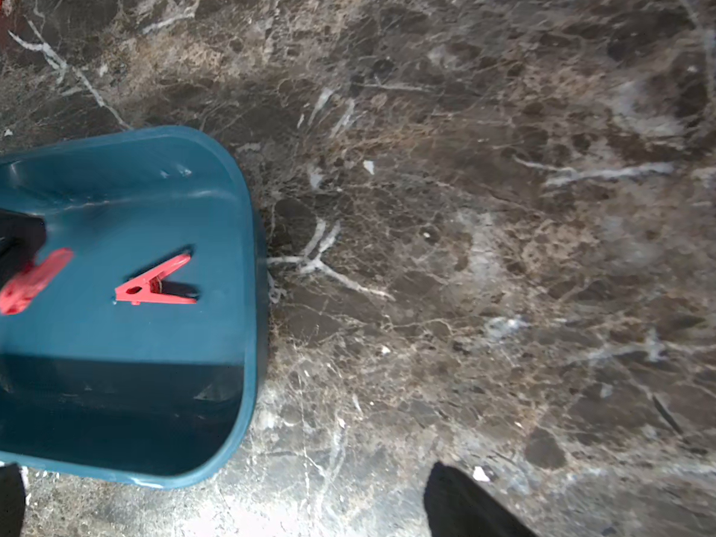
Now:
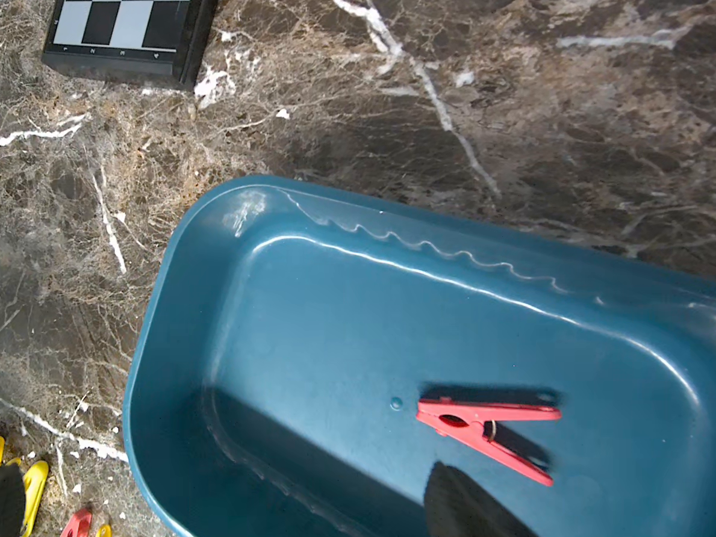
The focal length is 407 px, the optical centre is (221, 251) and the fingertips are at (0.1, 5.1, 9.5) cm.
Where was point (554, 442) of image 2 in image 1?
[195, 277]
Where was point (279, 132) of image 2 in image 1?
[8, 146]
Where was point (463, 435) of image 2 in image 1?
[141, 296]
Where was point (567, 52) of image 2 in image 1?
[149, 35]
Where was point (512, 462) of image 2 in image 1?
[175, 300]
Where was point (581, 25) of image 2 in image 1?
[151, 17]
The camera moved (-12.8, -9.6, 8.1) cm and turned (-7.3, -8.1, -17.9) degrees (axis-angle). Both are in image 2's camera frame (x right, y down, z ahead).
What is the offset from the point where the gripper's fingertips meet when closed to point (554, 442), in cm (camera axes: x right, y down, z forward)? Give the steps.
In image 1: (195, 277)
Lens distortion: small
Corrected for the turn = (195, 277) rotated by (7.3, 8.1, 17.9) degrees = (253, 226)
Parallax in x = 253 − 554 = -301 px
Pixels from centre = 253 − 221 = 32 px
Depth = (focal length × move right − pixels from centre × move ahead) / parallax = (407 × (-12.8) − 32 × 8.1) / (-301) = (-5209.6 − 259.2) / (-301) = -5468.8 / (-301) = 18.2 cm
Right of the camera ≈ 15.0 cm
Down from the camera ≈ 8.0 cm
From the fingertips = (right, down, depth) − fingertips = (15.0, 8.0, 18.2) − (0.1, 5.1, 9.5) = (14.9, 2.9, 8.7) cm
Between the fingers? no
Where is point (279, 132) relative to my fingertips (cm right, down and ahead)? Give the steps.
In image 1: (8, 146)
Lens distortion: small
Corrected for the turn = (8, 146) rotated by (7.3, 8.1, 17.9) degrees = (116, 44)
Parallax in x = 116 − 279 = -163 px
Pixels from centre = 116 − 221 = -105 px
Depth = (focal length × move right − pixels from centre × move ahead) / parallax = (407 × (-12.8) − (-105) × 8.1) / (-163) = (-5209.6 − (-850.5)) / (-163) = -4359.1 / (-163) = 26.7 cm
Right of the camera ≈ 3.8 cm
Down from the camera ≈ -7.3 cm
From the fingertips = (right, down, depth) − fingertips = (3.8, -7.3, 26.7) − (0.1, 5.1, 9.5) = (3.7, -12.4, 17.2) cm
Between the fingers? no
